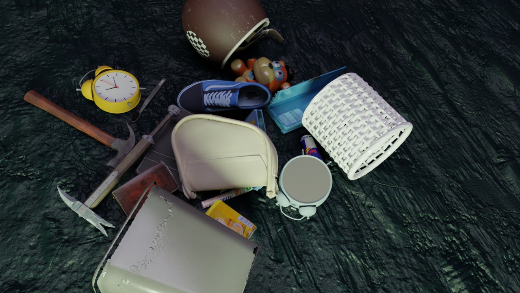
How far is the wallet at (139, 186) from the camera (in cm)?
78.0
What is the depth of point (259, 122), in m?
0.85
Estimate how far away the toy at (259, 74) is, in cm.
102.3
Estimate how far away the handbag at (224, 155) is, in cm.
81.8
